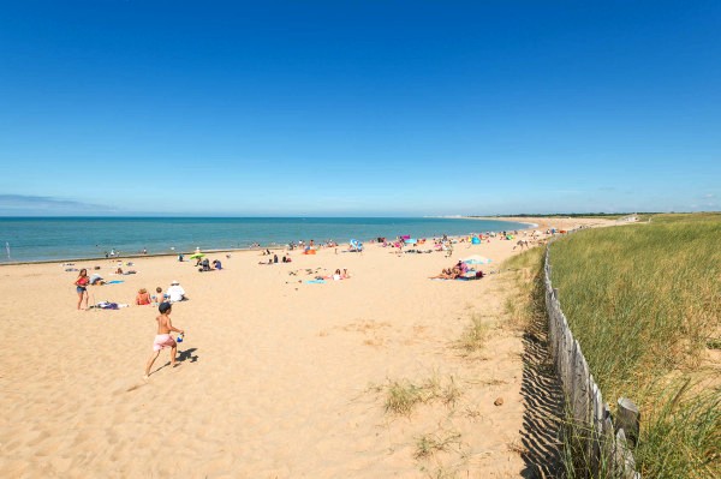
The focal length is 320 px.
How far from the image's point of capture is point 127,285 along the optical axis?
17.7 m

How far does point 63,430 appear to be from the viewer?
506cm

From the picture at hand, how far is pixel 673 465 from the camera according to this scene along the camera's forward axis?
2203mm

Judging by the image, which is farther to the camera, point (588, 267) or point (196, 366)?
point (588, 267)

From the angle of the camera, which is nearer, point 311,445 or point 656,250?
point 311,445

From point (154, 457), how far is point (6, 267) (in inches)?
1258

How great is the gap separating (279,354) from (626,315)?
22.4 ft

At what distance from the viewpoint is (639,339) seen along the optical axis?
4.25 metres

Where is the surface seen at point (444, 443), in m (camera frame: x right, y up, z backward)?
(1.01, -2.47, -3.88)

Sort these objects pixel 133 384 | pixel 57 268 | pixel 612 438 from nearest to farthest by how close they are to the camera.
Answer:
pixel 612 438
pixel 133 384
pixel 57 268

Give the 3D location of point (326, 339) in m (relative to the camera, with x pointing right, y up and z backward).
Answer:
(-0.92, -2.67, -8.57)

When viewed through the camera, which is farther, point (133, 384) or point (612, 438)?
point (133, 384)

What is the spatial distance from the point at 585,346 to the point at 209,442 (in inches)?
214

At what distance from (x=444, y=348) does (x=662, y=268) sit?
5.46 meters

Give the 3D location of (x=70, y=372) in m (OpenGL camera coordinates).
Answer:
(-6.42, -2.95, -7.08)

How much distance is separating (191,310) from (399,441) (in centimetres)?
1047

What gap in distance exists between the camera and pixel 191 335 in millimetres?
9203

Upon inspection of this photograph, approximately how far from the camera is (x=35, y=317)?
1135cm

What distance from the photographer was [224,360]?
7449 mm

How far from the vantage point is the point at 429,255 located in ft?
94.8

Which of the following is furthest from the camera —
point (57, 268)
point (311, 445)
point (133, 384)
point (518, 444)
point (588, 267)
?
point (57, 268)

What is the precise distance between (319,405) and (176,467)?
2099mm

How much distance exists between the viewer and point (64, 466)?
430cm
